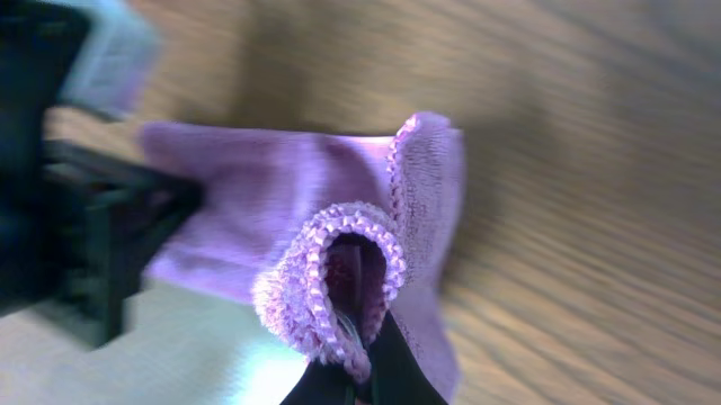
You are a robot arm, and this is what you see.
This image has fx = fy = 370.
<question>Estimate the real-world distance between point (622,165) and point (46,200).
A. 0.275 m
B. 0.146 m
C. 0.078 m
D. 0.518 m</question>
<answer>A.</answer>
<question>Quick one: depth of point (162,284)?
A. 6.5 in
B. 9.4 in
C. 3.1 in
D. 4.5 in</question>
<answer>B.</answer>
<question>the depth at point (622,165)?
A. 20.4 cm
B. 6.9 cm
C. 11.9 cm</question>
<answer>A.</answer>
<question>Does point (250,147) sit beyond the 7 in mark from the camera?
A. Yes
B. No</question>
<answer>A.</answer>
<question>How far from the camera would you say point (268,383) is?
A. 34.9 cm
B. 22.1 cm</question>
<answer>B.</answer>
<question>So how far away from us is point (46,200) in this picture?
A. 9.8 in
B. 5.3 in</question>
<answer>B.</answer>
